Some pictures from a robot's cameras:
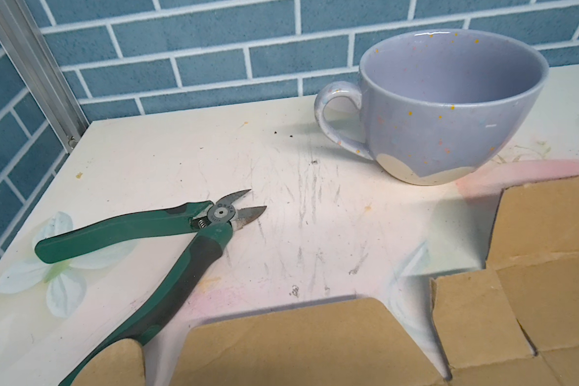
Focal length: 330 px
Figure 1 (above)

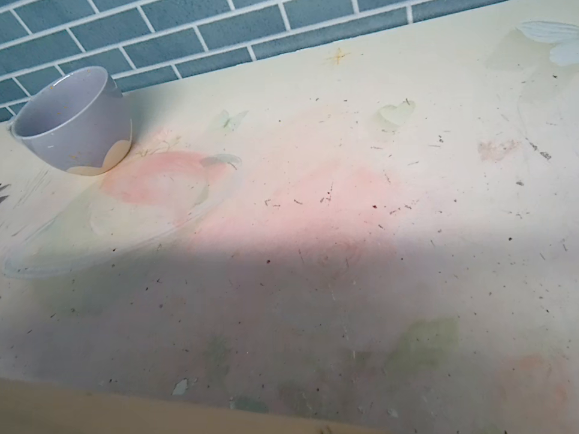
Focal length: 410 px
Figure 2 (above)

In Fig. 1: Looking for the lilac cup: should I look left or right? right
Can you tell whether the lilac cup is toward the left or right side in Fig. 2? left
